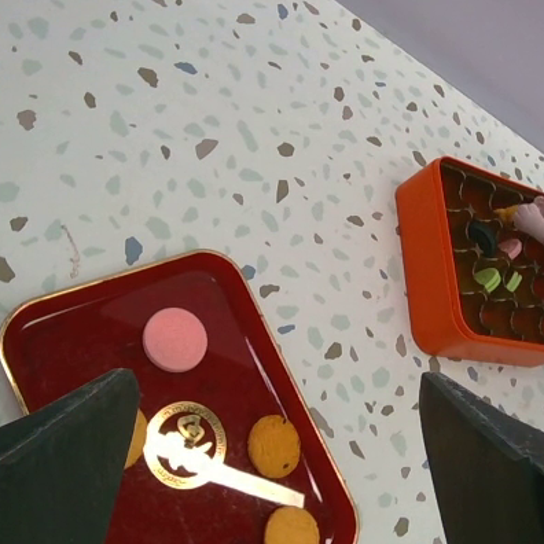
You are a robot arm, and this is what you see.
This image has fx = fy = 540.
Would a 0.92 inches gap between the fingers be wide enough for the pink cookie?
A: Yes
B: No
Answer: B
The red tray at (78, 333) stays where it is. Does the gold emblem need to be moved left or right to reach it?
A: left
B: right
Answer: A
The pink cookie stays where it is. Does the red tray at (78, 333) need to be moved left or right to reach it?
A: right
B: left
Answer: A
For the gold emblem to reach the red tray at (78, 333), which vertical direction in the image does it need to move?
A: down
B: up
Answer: B
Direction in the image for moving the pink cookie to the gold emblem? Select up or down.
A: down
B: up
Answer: A
